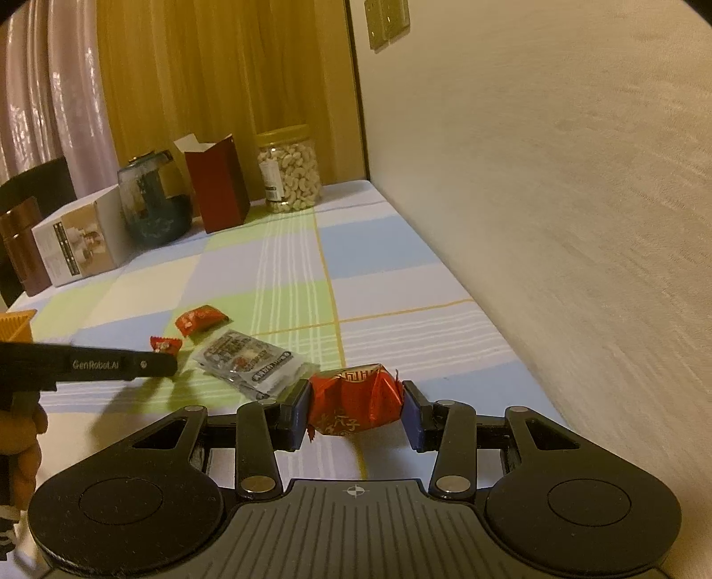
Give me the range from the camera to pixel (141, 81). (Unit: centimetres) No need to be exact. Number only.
43
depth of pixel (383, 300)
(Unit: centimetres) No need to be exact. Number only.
29
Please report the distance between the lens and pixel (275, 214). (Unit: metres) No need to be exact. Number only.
0.54
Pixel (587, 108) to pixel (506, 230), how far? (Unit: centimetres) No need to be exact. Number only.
11
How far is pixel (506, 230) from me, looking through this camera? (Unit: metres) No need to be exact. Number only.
0.21
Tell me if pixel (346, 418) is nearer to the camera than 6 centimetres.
nope
